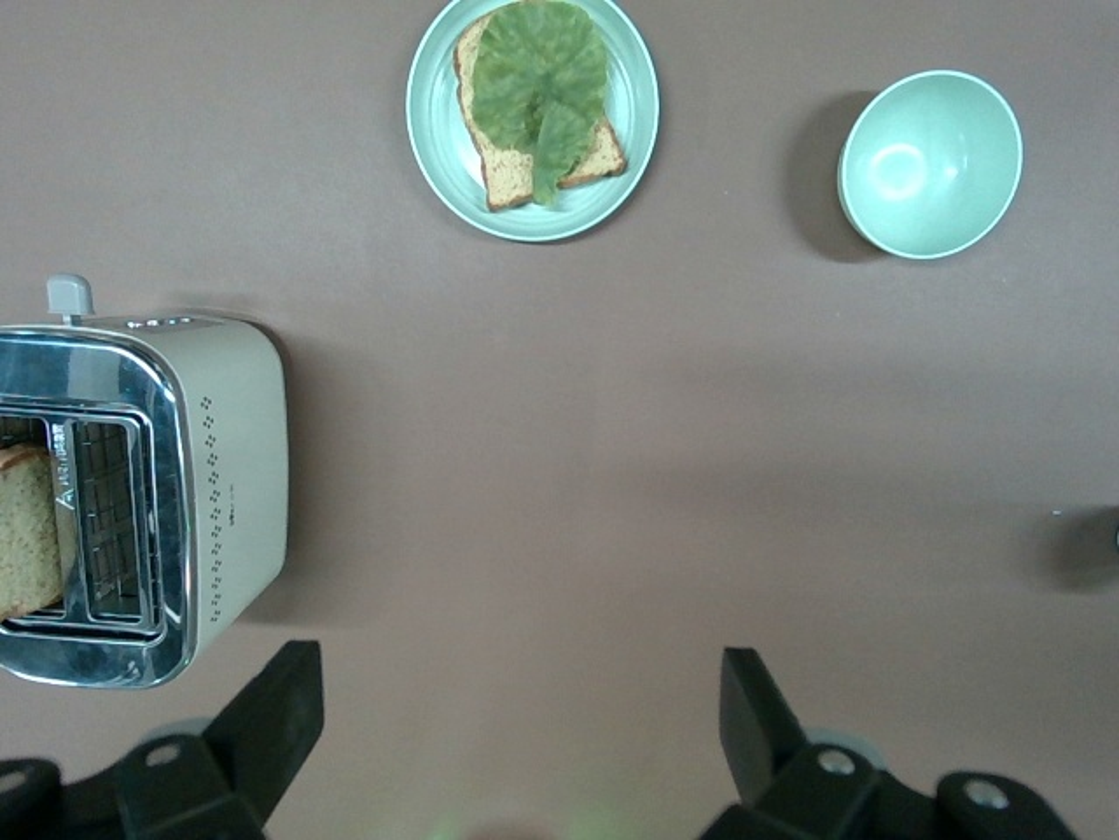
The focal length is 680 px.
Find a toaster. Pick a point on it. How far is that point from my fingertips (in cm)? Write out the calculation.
Where the fingertips would meet: at (522, 684), depth ~ 16.4 cm
Toaster: at (158, 415), depth ~ 42.9 cm
Ahead = object depth - fingertip depth = 42.9 - 16.4 = 26.5 cm
Right of the fingertips ~ -24.9 cm
Down from the fingertips ~ -7.0 cm
Straight-line distance = sqrt(ahead**2 + right**2 + down**2) = sqrt(26.5**2 + (-24.9)**2 + (-7.0)**2) = 37.0 cm
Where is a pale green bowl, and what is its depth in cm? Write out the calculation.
Pixel: (931, 161)
Edge pixels: (861, 117), (1004, 213)
Span in the image = sqrt((1004 - 861)**2 + (213 - 117)**2) = 172 px
True span ~ 13.1 cm
Depth = focal length * true span / span in the image = 680 * 13.1 / 172 = 51.8 cm
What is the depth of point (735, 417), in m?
0.604
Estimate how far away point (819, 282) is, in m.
0.578
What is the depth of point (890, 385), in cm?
59.6
